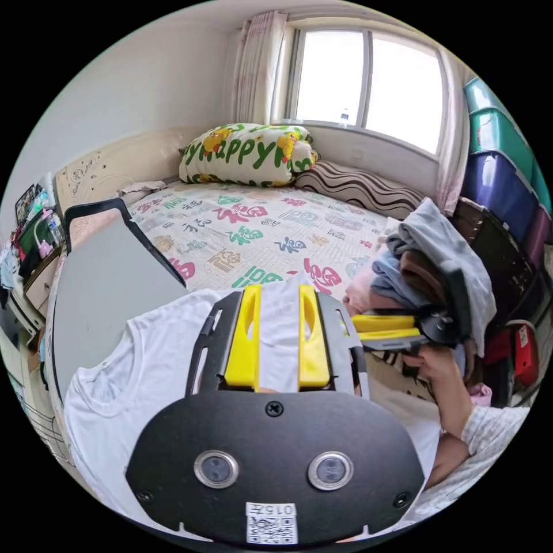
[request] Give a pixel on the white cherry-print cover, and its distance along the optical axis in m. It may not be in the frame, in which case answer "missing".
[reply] missing
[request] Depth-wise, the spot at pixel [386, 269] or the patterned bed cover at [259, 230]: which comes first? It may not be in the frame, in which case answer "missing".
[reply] spot at pixel [386, 269]
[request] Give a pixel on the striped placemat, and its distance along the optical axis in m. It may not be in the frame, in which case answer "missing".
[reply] missing
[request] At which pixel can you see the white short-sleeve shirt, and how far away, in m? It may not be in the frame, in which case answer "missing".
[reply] [144, 368], 0.193 m
